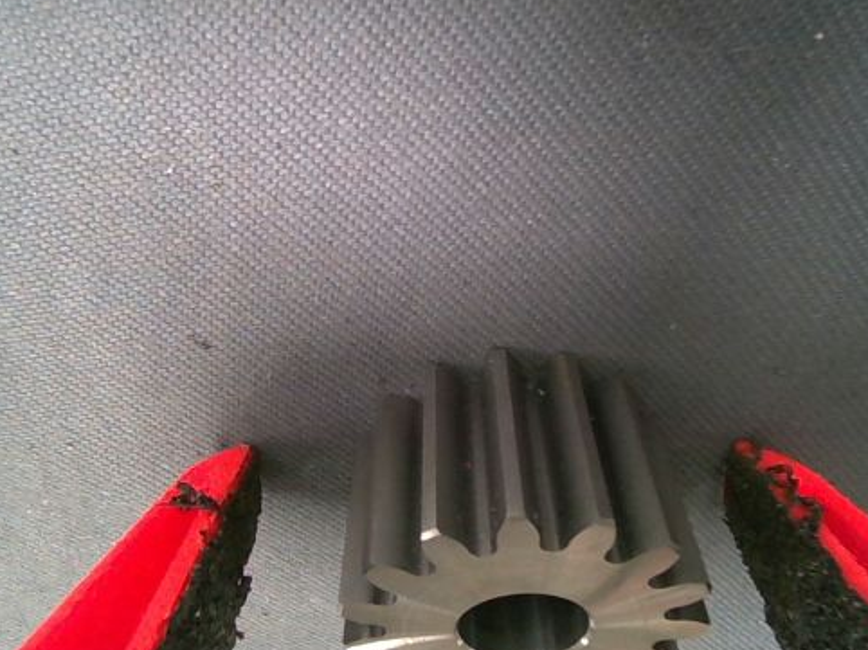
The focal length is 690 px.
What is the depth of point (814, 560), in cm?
7.3
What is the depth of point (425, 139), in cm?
7.0
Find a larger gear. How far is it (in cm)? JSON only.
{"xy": [523, 587], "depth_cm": 7.3}
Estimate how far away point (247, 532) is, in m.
0.09
